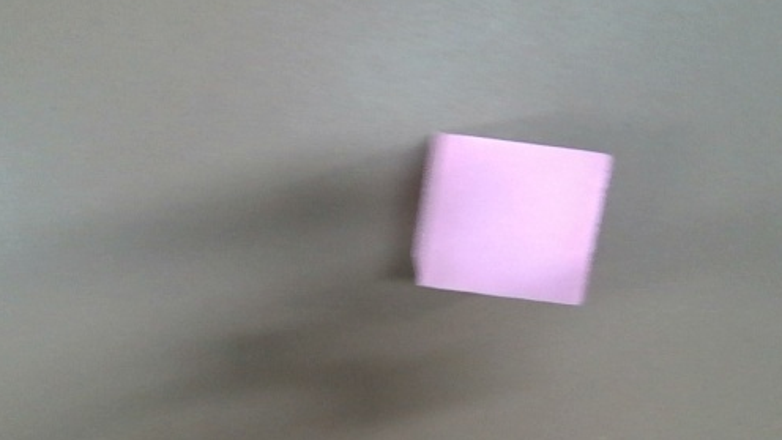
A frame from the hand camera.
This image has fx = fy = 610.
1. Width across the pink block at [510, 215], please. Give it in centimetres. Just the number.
7.0
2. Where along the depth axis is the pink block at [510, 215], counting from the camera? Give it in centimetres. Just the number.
23.9
